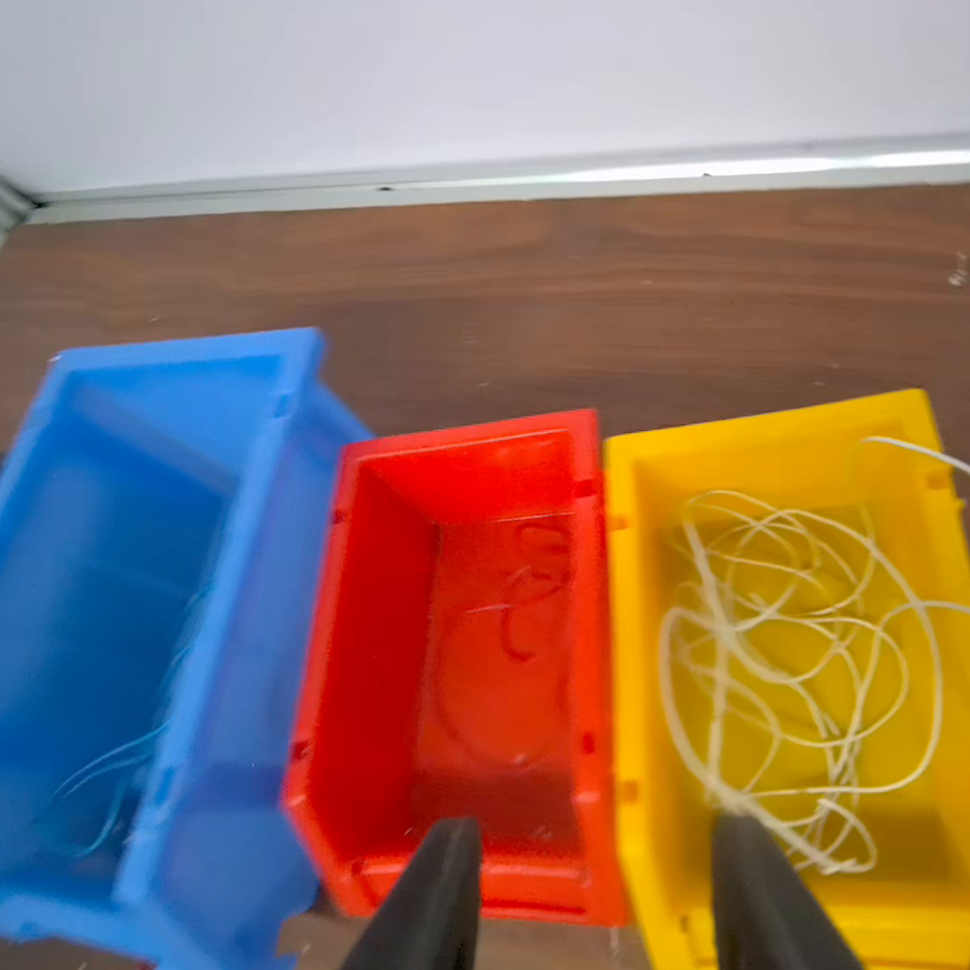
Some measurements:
> The red bin near (453,711) doesn't move. Which way, right or left, does the blue bin near (61,790) need to travel in the image to reach it?
right
> The location of the yellow bin near (939,917): how do I move the red bin near (453,711) there, using the camera's left/right, up/down and forward/back? Measure in cm.
right: 16.9 cm, down: 2.2 cm, back: 11.5 cm
> After the gripper moves 22 cm in its pointing direction, are the fingertips beyond the point level with the blue bin near (61,790)?
yes
